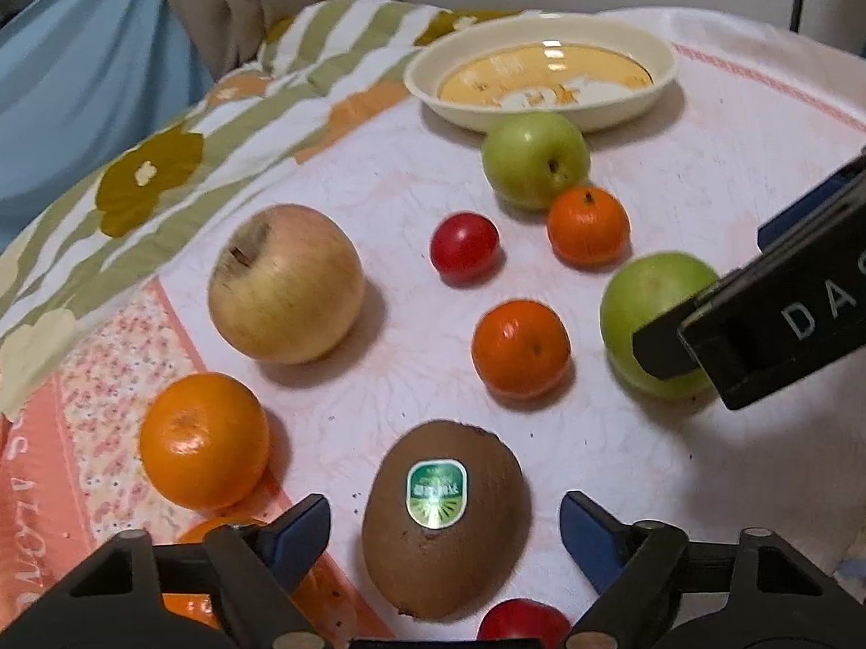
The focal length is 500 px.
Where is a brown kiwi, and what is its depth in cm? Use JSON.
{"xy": [433, 572], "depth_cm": 13.9}
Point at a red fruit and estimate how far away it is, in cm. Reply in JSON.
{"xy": [466, 241], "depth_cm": 21.8}
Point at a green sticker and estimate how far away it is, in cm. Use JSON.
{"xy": [436, 485], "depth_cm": 14.5}
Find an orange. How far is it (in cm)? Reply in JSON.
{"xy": [521, 350], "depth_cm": 17.4}
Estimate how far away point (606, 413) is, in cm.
18.4
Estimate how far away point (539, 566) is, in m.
0.16
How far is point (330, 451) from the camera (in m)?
0.20
